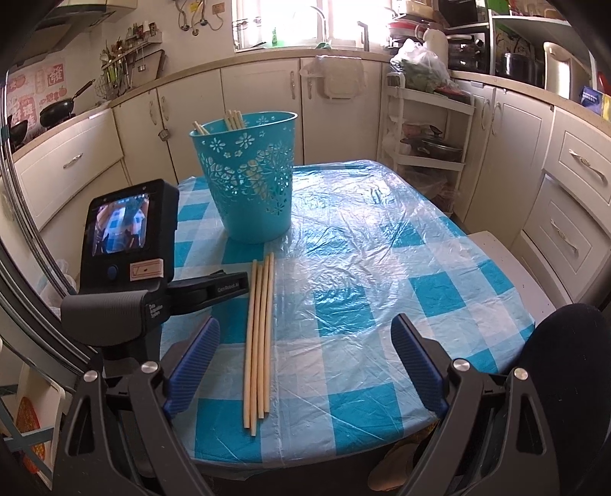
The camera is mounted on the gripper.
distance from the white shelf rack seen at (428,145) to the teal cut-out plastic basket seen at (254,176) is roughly 87 centimeters
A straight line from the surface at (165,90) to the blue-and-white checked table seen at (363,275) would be 127 centimeters long.
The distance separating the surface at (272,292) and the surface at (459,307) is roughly 21 centimeters.
